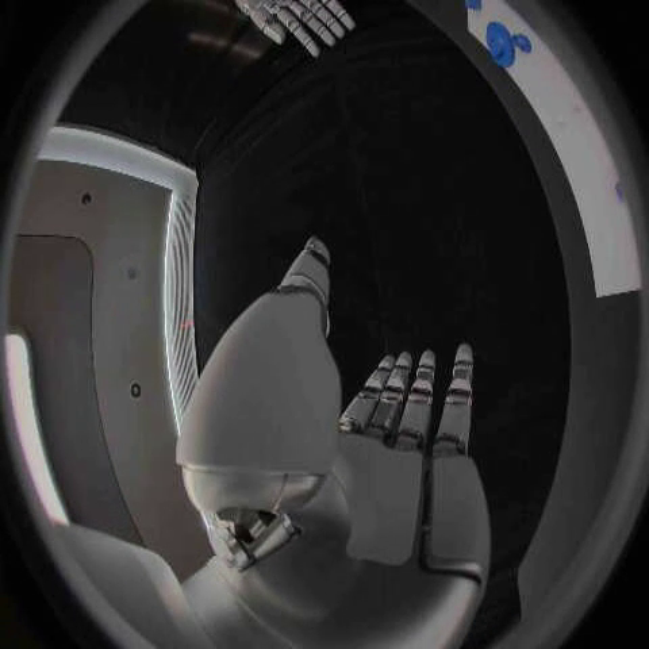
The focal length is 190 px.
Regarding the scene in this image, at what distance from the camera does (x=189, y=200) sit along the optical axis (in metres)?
1.223

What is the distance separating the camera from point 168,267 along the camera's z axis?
3.636 feet

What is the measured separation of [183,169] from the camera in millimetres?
1138

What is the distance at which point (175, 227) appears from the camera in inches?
44.73

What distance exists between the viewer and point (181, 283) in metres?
1.198

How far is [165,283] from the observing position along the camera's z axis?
1.092 meters

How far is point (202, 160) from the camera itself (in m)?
1.205

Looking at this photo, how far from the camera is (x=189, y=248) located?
124.7 centimetres
